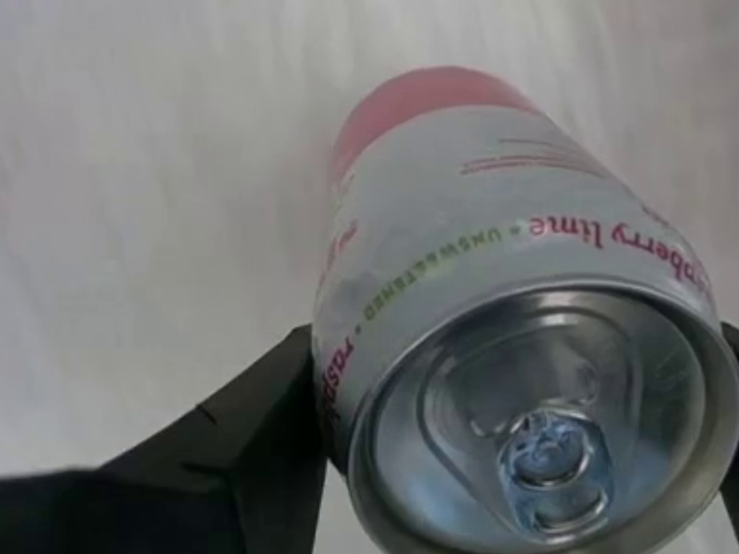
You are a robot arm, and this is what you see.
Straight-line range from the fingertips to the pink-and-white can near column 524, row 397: 2.6 cm.
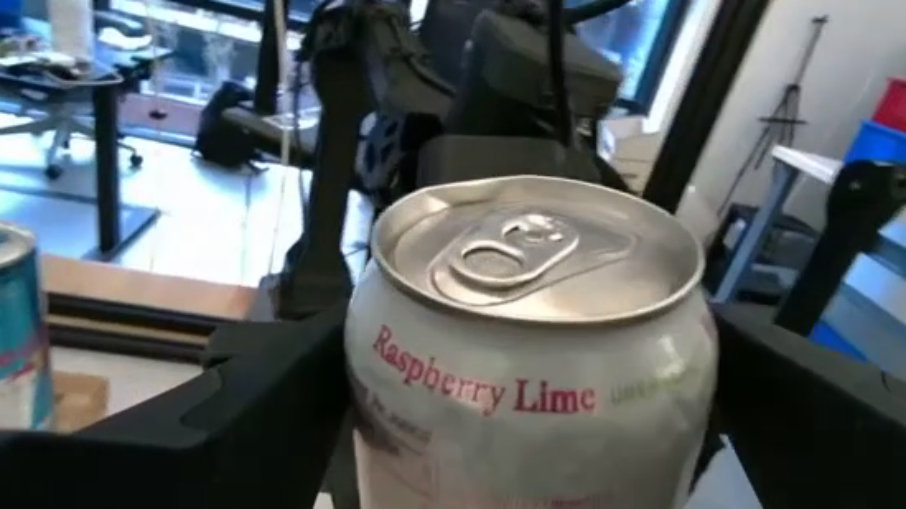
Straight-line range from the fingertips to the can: 3.6 cm.
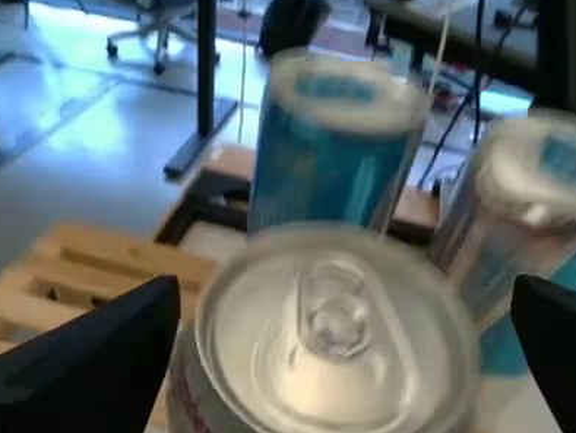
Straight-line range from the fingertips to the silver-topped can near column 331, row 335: 2.2 cm.
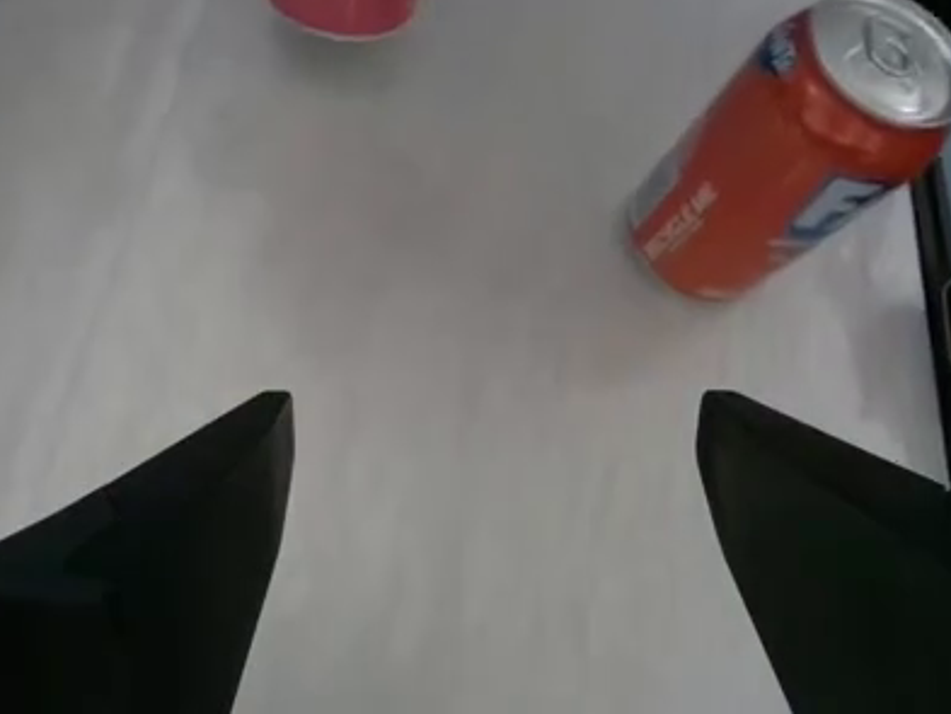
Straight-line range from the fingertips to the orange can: 18.4 cm.
